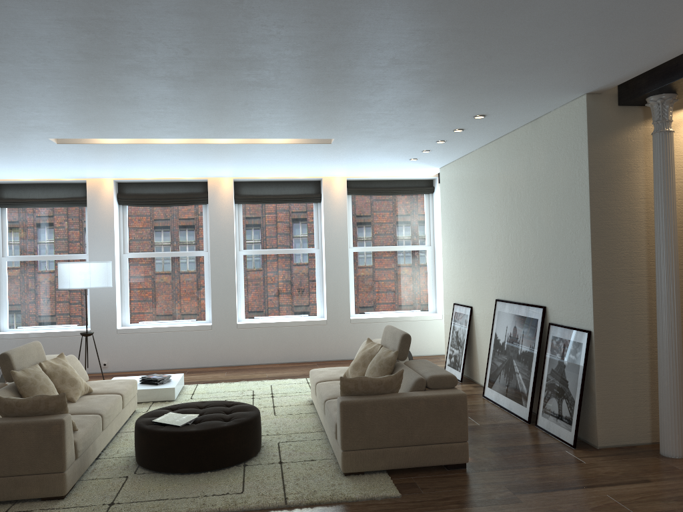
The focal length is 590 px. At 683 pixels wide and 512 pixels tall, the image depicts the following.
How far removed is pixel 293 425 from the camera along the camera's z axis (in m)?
5.89

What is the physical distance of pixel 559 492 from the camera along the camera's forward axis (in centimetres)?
409

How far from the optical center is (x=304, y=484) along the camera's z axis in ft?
14.2

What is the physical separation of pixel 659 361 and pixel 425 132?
3169mm

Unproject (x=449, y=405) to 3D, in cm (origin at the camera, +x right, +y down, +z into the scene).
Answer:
(83, 115, 455)

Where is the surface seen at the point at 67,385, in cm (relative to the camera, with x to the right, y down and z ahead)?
(-258, 121, 555)

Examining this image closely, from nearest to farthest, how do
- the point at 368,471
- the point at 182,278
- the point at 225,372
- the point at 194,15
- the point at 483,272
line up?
the point at 194,15 → the point at 368,471 → the point at 483,272 → the point at 225,372 → the point at 182,278

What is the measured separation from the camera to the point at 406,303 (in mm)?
10217

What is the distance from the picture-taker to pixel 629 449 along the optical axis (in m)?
4.94

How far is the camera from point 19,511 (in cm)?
398

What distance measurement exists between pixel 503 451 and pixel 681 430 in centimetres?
138

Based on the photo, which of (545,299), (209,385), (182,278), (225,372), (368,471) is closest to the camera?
(368,471)

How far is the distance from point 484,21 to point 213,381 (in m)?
6.34

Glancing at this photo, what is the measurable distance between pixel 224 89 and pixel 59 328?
6.49 m

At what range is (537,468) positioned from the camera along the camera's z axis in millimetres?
4556

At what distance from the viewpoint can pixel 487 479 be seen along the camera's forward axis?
4.37 meters

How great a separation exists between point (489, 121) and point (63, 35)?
3994 millimetres

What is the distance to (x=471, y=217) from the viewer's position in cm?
770

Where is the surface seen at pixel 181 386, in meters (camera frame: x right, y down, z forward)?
(-2.07, 1.68, 7.62)

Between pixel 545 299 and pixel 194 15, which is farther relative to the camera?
pixel 545 299

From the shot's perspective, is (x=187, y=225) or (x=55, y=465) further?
(x=187, y=225)

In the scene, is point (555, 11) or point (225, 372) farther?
point (225, 372)

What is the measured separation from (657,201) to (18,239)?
894cm
